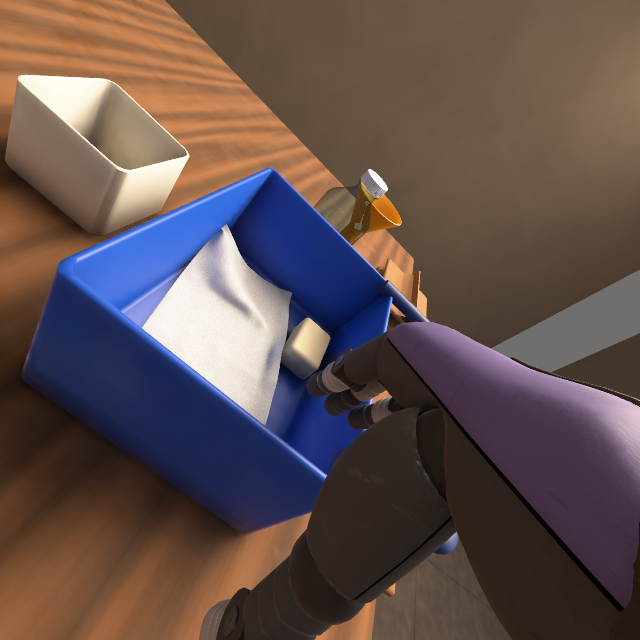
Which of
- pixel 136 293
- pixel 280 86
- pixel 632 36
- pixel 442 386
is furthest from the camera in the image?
pixel 280 86

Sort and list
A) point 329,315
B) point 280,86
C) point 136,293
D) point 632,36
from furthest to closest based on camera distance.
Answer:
point 280,86 > point 632,36 > point 329,315 > point 136,293

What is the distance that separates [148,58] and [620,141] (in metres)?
2.306

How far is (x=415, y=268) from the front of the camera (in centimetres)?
250.1

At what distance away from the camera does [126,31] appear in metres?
0.636

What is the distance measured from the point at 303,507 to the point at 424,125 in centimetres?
228.2

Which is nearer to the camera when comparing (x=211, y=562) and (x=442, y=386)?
(x=442, y=386)

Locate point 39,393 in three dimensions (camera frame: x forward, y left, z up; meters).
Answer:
(0.251, 0.205, -0.054)

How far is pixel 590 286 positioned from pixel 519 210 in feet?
2.355

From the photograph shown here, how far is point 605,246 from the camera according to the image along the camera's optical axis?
2.106 meters

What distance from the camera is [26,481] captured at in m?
0.221

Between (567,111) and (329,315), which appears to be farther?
(567,111)

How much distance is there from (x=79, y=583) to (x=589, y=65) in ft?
8.355

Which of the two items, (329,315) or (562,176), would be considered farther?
(562,176)

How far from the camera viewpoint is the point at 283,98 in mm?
2142

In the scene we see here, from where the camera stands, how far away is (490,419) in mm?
65

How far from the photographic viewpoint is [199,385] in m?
0.194

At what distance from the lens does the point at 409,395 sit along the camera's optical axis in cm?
9.8

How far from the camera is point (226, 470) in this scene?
9.31 inches

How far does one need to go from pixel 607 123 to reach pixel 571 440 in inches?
99.05

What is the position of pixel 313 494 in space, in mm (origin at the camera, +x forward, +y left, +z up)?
(223, 4, -113)

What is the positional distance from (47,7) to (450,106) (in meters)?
1.973

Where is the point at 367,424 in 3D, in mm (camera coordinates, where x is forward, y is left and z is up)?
(198, -27, -60)
